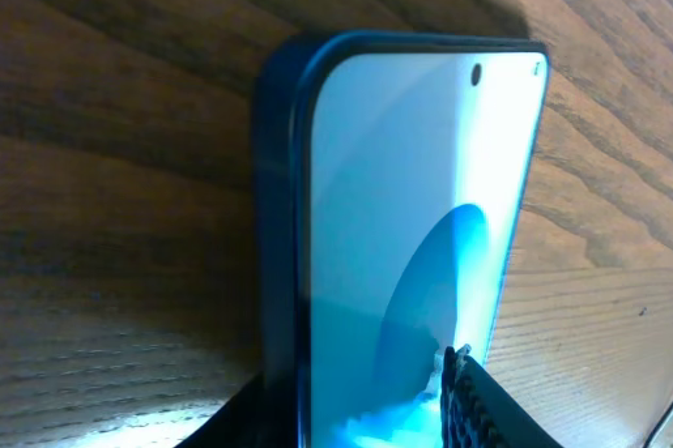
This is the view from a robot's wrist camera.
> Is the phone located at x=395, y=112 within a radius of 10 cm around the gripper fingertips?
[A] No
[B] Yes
B
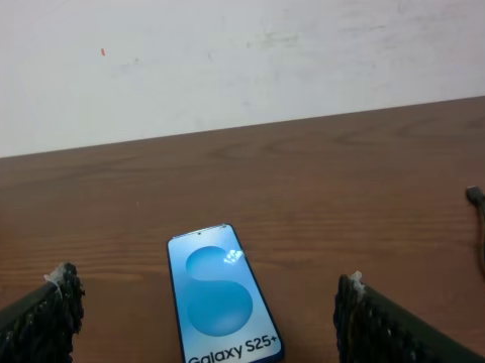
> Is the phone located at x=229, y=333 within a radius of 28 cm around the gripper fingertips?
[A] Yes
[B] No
A
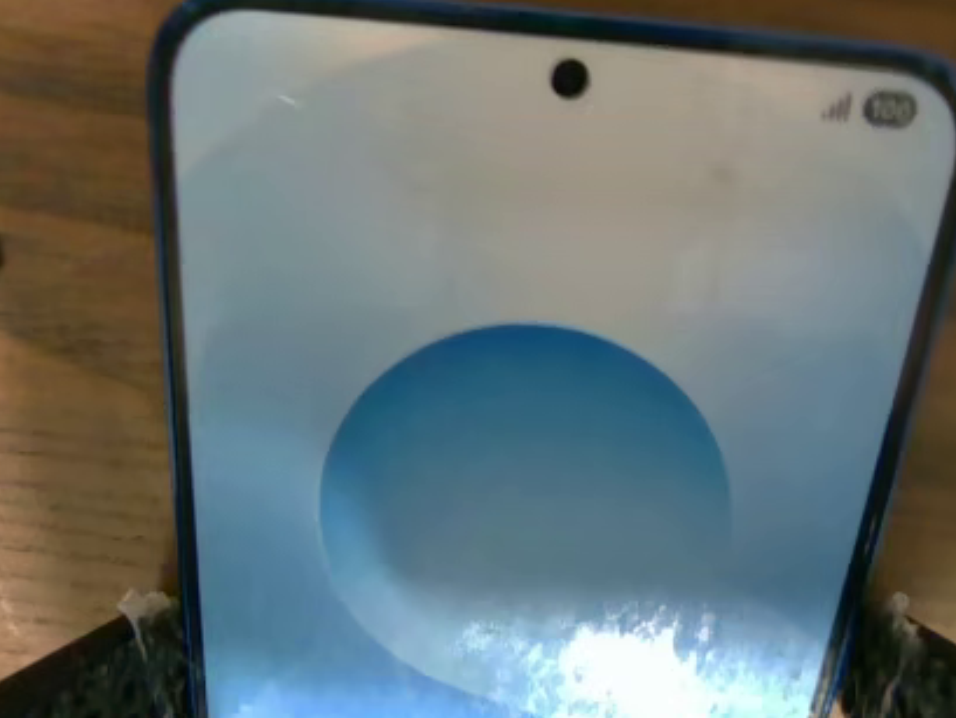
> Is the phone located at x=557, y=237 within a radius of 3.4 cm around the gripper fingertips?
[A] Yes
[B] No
B
